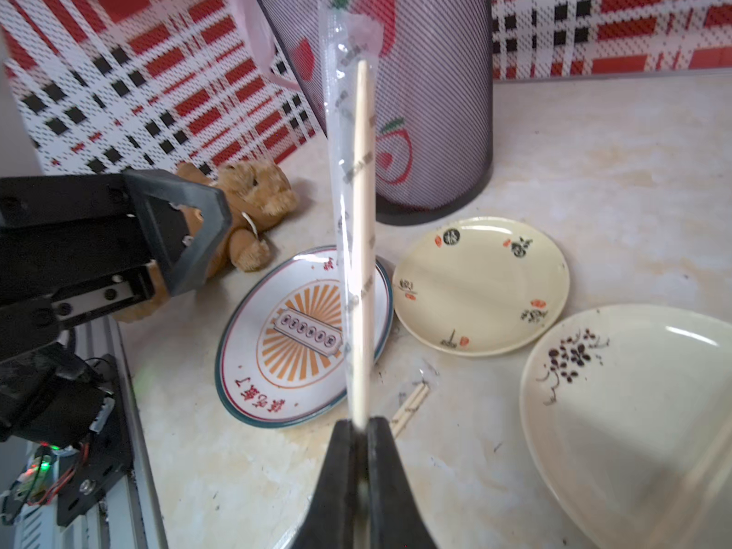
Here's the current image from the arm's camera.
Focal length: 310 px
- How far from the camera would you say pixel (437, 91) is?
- 290 mm
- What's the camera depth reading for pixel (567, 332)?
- 238 mm
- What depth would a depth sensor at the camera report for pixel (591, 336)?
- 235 mm
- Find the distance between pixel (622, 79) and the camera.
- 442 mm
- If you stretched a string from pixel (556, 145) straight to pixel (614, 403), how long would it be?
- 311 mm
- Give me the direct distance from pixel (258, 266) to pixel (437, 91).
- 304 mm
